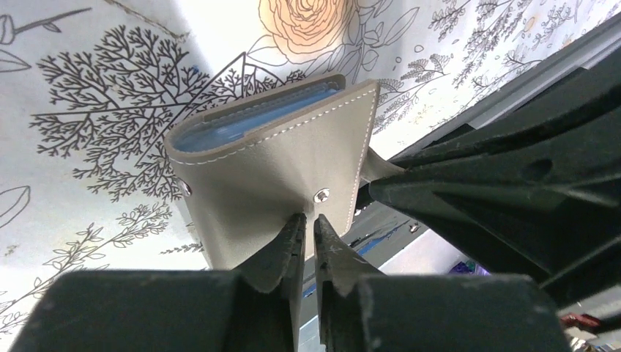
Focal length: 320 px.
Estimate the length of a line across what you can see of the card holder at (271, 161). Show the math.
Physical span ≈ 7.5 cm
Edge pixels: (185, 200), (368, 142)
Span in pixels = √((368 − 185)² + (200 − 142)²) = 192 px
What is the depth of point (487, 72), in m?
0.205
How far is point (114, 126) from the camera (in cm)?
8.9
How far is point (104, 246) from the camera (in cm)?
11.2
